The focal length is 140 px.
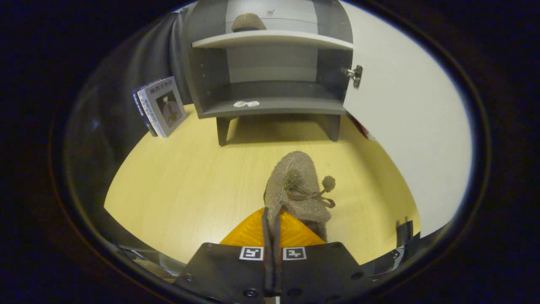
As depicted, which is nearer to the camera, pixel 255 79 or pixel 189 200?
pixel 189 200

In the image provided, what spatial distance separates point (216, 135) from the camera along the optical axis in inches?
16.90

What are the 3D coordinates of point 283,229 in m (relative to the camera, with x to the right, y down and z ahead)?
(0.008, 0.069, 0.101)

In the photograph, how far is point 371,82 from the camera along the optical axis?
0.167m

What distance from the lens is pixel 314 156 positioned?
360 millimetres

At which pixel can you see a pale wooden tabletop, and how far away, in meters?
[177,185], 0.298 meters

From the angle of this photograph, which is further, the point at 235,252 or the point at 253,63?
the point at 253,63

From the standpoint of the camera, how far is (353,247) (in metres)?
0.190

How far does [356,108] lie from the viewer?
240 mm

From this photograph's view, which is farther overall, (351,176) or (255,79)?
(255,79)

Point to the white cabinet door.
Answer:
[405, 126]

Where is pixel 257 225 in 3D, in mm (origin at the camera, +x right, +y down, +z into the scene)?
(-15, 68, 107)

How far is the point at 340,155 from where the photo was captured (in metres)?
0.361

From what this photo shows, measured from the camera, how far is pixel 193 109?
58.3 cm

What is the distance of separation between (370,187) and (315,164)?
16.6cm

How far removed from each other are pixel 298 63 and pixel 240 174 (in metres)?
0.500

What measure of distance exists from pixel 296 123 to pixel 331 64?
0.878 feet

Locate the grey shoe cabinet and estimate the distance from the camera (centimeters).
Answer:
(270, 105), 28.5 centimeters

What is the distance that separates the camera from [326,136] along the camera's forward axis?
1.359ft

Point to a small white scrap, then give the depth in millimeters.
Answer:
(243, 103), 293 millimeters

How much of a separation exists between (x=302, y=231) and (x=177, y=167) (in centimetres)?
39.5
